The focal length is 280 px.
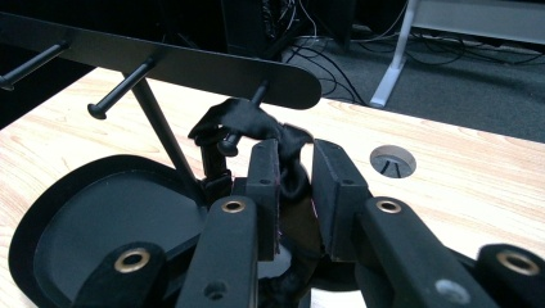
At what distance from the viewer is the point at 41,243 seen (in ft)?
0.937

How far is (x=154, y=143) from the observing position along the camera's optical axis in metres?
0.376

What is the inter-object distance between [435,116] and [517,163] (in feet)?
3.632

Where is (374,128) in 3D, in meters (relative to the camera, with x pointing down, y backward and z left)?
(-0.031, -0.353, -0.130)

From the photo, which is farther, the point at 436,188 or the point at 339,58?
the point at 339,58

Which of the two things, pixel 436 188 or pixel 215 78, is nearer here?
pixel 215 78

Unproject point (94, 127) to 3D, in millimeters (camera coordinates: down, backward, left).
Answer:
(-38, -409, 262)

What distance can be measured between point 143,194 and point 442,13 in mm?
1474

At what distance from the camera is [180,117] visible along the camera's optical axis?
0.407 metres

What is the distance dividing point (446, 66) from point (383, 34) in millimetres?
411

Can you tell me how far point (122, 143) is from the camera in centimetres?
38.1

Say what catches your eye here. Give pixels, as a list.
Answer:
- black strap (248, 121)

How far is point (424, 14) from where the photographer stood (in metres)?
1.284

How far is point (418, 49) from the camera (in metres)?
1.661

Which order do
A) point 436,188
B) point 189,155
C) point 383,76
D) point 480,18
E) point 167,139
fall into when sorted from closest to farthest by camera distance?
point 167,139 < point 436,188 < point 189,155 < point 480,18 < point 383,76

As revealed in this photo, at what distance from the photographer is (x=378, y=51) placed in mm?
1668

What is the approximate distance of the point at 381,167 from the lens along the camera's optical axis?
1.037 feet

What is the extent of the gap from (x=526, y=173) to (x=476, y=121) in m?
1.157
